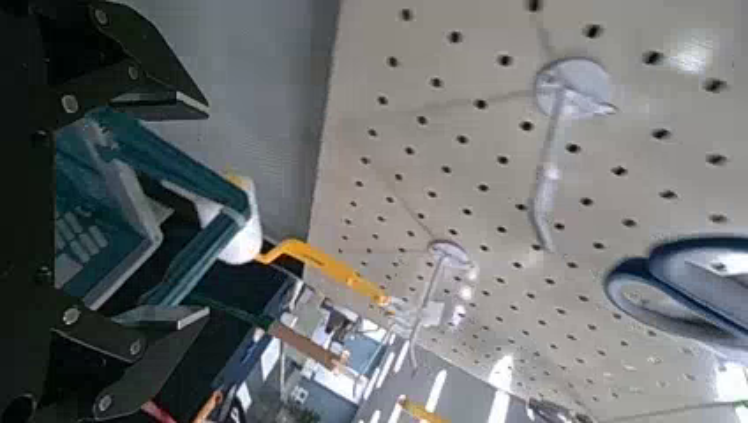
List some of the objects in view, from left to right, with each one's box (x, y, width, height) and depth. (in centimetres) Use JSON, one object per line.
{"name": "white pegboard", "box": [310, 0, 438, 419], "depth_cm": 24.9}
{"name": "white pegboard hook", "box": [409, 240, 71, 134], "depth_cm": 33.2}
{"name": "white pegboard hook", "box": [529, 58, 88, 194], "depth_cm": 19.2}

